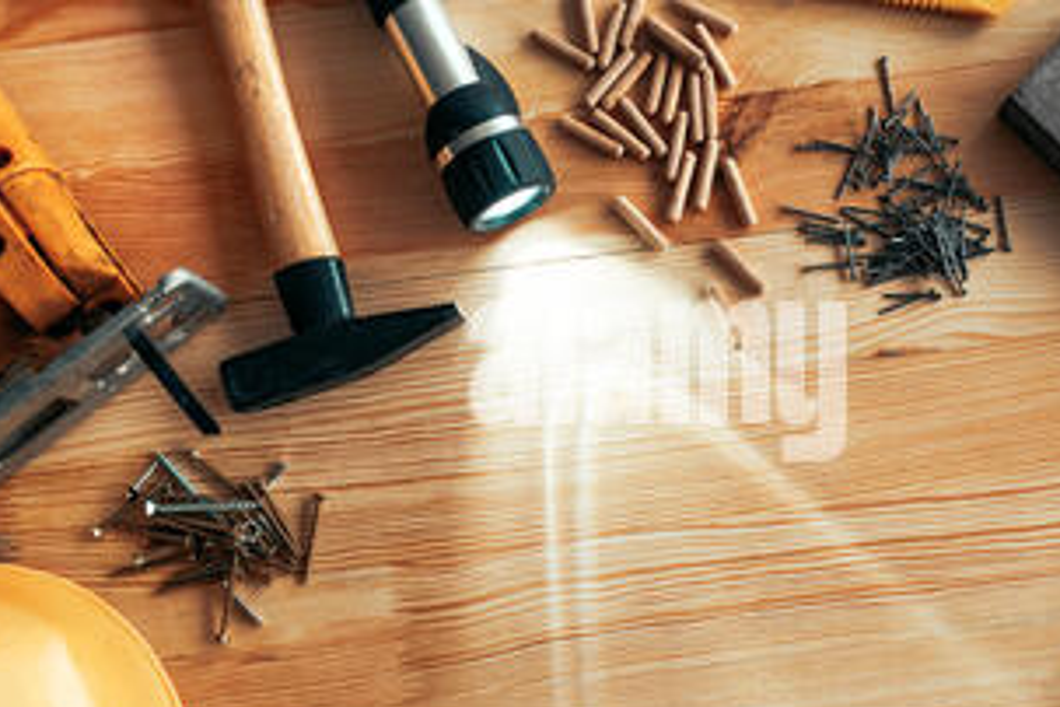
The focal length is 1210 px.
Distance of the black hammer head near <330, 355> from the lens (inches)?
The black hammer head near <330, 355> lies at roughly 20.8in from the camera.
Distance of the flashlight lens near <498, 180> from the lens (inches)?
The flashlight lens near <498, 180> lies at roughly 20.4in from the camera.
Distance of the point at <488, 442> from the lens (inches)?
The point at <488, 442> lies at roughly 21.9in from the camera.
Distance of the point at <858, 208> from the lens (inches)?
The point at <858, 208> lies at roughly 22.3in from the camera.
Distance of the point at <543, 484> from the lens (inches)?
The point at <543, 484> lies at roughly 21.9in from the camera.
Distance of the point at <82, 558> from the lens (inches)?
The point at <82, 558> lies at roughly 21.5in from the camera.
